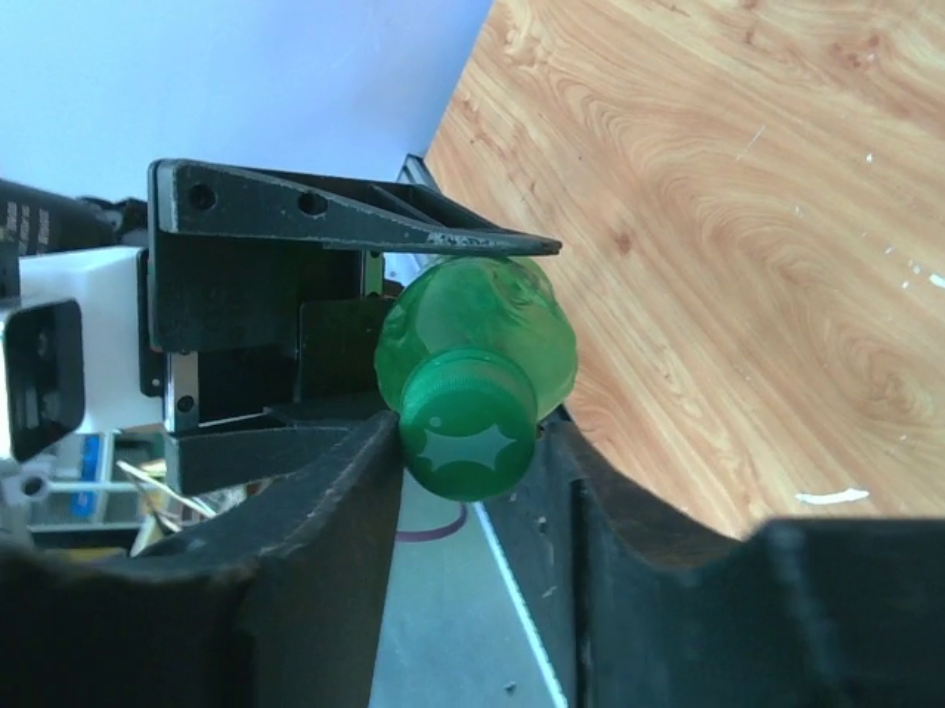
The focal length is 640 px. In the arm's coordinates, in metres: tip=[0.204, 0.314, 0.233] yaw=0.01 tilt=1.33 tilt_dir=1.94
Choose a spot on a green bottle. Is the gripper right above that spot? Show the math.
Green bottle: pixel (476, 362)
Where the gripper would land: (904, 466)
Offset right in the picture ≈ 0.014 m (measured in the arm's xy plane; from this camera angle, the point appears left of the landing spot)
Offset up in the picture ≈ 0.012 m
Picture right, in the arm's axes = (cos(yaw), sin(yaw)) = (cos(0.01), sin(0.01)) = (1.000, 0.010)
Picture up, in the arm's axes = (-sin(yaw), cos(yaw)) = (-0.010, 1.000)
Move = offset right · picture right + offset up · picture up = 0.014 · (1.000, 0.010) + 0.012 · (-0.010, 1.000) = (0.014, 0.012) m
Goal = tip + move = (0.204, 0.314) + (0.014, 0.012) = (0.218, 0.326) m
Length of the move = √(0.014² + 0.012²) = 0.018 m
Lined up (within 0.02 m)? 0.018 < 0.02, so yes
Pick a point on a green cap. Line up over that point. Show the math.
Green cap: pixel (467, 398)
Where the gripper would land: (904, 466)
Offset right in the picture ≈ 0.016 m (measured in the arm's xy plane; from this camera angle, the point appears left of the landing spot)
Offset up in the picture ≈ 0.003 m
Picture right, in the arm's axes = (cos(yaw), sin(yaw)) = (cos(0.01), sin(0.01)) = (1.000, 0.010)
Picture up, in the arm's axes = (-sin(yaw), cos(yaw)) = (-0.010, 1.000)
Move = offset right · picture right + offset up · picture up = 0.016 · (1.000, 0.010) + 0.003 · (-0.010, 1.000) = (0.016, 0.003) m
Goal = tip + move = (0.204, 0.314) + (0.016, 0.003) = (0.220, 0.317) m
Length of the move = √(0.016² + 0.003²) = 0.016 m
Lined up before the move (within 0.02 m)? 0.016 < 0.02, so yes
